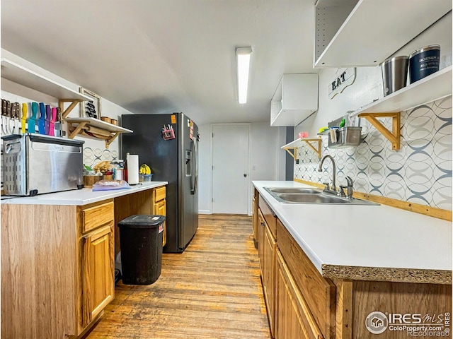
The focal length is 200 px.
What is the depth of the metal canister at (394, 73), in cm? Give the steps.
Opposite edges: (394, 56), (394, 92)
True size ≈ 15.7 cm
Size in the image = 92 - 56 = 36 px
Distance = focal length * true size / size in the image = 200 * 15.7 / 36 = 87.2 cm
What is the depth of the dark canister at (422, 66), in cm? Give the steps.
Opposite edges: (439, 45), (409, 83)
True size ≈ 18.8 cm
Size in the image = sqrt((439 - 409)^2 + (83 - 45)^2) = 48 px
Distance = focal length * true size / size in the image = 200 * 18.8 / 48 = 78.3 cm
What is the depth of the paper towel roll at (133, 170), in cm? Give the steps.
Opposite edges: (132, 154), (133, 184)
True size ≈ 33.2 cm
Size in the image = sqrt((133 - 132)^2 + (184 - 154)^2) = 30 px
Distance = focal length * true size / size in the image = 200 * 33.2 / 30 = 221.3 cm
